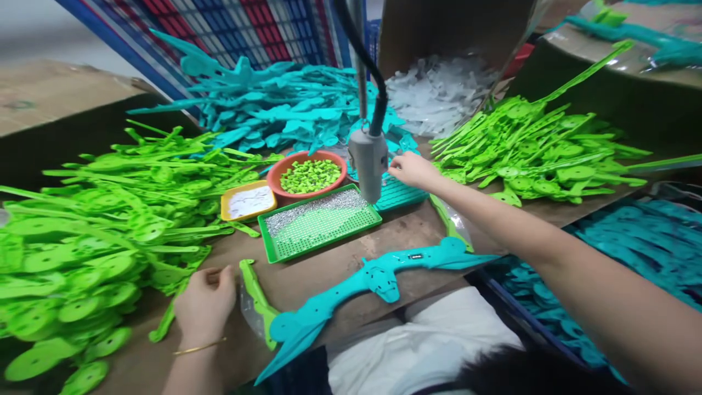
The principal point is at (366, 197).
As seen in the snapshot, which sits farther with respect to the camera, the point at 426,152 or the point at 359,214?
the point at 426,152

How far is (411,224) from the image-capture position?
0.389 m

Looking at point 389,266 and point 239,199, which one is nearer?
point 389,266

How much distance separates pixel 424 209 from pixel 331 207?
227mm

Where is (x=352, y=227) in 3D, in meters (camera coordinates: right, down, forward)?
(-0.032, 0.089, 0.387)

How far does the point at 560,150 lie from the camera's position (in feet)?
1.328

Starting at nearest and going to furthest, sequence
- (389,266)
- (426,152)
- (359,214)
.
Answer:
(389,266) → (359,214) → (426,152)

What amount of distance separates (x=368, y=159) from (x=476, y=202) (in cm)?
19.0

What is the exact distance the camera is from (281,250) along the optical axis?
370 millimetres

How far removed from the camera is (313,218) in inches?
16.15

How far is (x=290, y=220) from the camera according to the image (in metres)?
0.409

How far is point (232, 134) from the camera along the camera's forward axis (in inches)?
20.46

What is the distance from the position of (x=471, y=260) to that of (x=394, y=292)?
0.510 feet

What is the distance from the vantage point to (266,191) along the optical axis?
1.469ft

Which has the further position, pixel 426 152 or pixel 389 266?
pixel 426 152

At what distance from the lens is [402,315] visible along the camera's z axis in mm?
453

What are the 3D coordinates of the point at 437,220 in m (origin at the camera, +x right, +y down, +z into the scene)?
(0.159, 0.071, 0.394)

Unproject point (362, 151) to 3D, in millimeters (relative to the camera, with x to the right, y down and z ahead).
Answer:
(-4, -64, 183)

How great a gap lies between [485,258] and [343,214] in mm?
301

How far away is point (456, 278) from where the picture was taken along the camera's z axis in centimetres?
32.0

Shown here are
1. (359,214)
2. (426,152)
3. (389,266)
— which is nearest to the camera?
(389,266)

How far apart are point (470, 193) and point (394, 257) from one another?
20.1 centimetres

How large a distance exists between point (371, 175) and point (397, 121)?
1.230ft
